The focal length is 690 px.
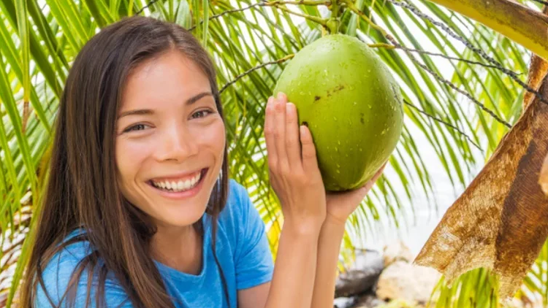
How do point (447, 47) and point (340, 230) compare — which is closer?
point (340, 230)

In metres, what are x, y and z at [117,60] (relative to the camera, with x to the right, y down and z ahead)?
(-0.20, -0.12, 0.88)

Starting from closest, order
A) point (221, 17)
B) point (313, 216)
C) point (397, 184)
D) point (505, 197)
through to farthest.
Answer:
point (505, 197), point (313, 216), point (221, 17), point (397, 184)

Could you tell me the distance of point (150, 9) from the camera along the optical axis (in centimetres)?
116

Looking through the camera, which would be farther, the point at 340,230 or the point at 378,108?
the point at 340,230

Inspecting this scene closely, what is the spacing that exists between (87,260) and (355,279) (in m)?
3.21

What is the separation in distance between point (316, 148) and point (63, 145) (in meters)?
0.46

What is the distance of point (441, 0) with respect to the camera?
902mm

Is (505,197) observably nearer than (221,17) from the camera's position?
Yes

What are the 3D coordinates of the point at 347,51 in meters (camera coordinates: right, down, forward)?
(0.07, -0.09, 0.63)

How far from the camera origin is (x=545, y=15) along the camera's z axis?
776mm

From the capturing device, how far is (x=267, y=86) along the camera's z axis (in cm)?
125

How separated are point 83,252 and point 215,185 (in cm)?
27

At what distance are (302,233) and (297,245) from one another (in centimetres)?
2

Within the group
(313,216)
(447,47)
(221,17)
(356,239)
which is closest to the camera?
(313,216)

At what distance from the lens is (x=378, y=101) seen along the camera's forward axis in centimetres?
64

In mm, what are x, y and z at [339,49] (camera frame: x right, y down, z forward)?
(60, -96, 631)

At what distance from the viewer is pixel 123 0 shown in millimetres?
1224

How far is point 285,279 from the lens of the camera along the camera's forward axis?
34.6 inches

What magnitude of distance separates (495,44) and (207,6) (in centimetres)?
98

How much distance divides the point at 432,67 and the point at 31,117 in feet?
2.53

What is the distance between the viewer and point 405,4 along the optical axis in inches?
20.8

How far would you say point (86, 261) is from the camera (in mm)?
882
